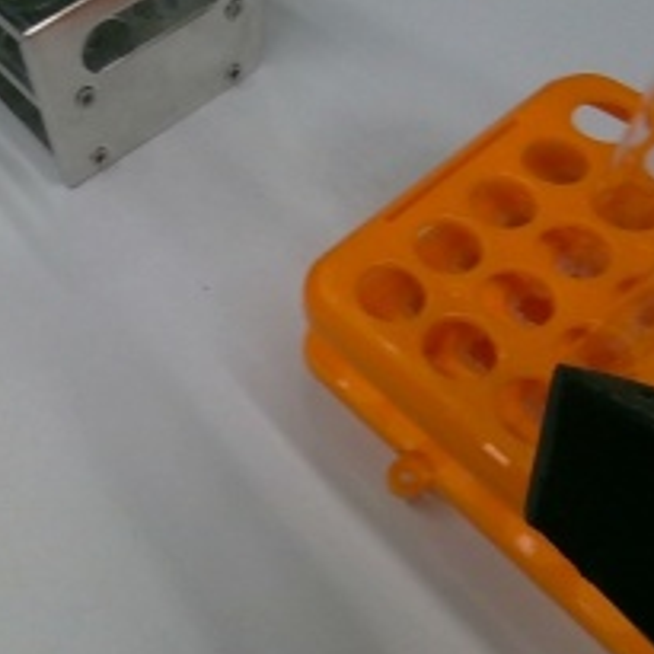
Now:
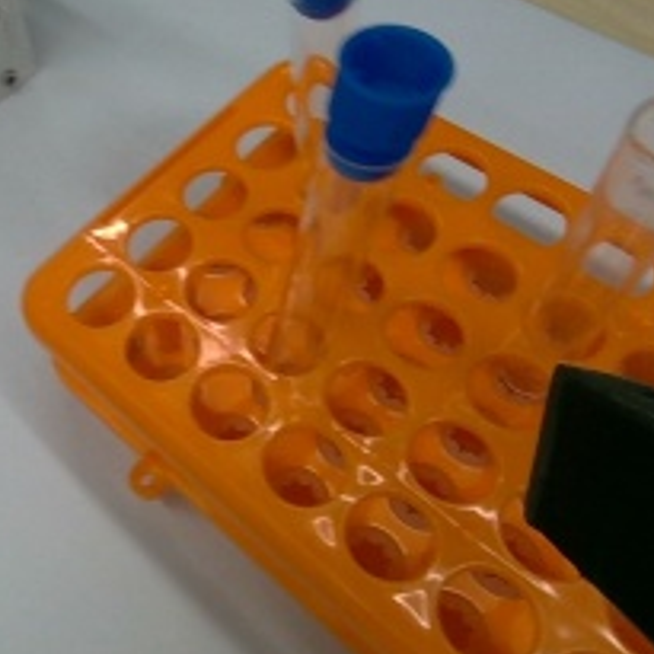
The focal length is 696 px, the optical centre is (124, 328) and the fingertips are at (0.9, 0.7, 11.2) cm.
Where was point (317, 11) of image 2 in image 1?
out of view
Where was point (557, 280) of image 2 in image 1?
out of view
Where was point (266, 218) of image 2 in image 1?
[559, 233]
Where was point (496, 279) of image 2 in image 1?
out of view
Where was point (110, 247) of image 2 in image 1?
[397, 244]
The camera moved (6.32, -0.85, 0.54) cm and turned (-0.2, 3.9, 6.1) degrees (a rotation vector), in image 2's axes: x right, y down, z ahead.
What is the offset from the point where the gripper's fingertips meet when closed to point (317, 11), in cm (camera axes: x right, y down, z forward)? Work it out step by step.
Match in image 1: out of view, so can't triangulate
Depth ≈ 13.6 cm
Right of the camera = (x − centre x) × depth ÷ focal length = (317 − 124) × 13.6 ÷ 696 = 3.8 cm
Down from the camera = (y − centre y) × depth ÷ focal length = (11 − 328) × 13.6 ÷ 696 = -6.2 cm
Offset = (right, down, depth) − fingertips = (3.8, -6.2, 13.6) − (0.9, 0.7, 11.2) = (2.9, -6.9, 2.4) cm
Between the fingers? no
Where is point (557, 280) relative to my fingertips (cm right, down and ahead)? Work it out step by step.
Match in image 1: out of view, so can't triangulate
Depth ≈ 15.0 cm
Right of the camera = (x − centre x) × depth ÷ focal length = (557 − 124) × 15.0 ÷ 696 = 9.3 cm
Down from the camera = (y − centre y) × depth ÷ focal length = (280 − 328) × 15.0 ÷ 696 = -1.0 cm
Offset = (right, down, depth) − fingertips = (9.3, -1.0, 15.0) − (0.9, 0.7, 11.2) = (8.4, -1.7, 3.8) cm
Between the fingers? no
